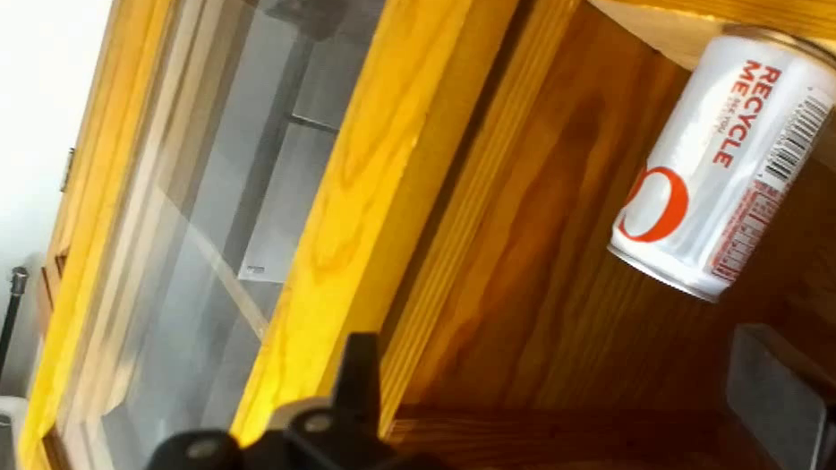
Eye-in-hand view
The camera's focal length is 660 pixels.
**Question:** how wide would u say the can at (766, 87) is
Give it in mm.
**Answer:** 57 millimeters

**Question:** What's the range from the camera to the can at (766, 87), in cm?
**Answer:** 26.8 centimeters

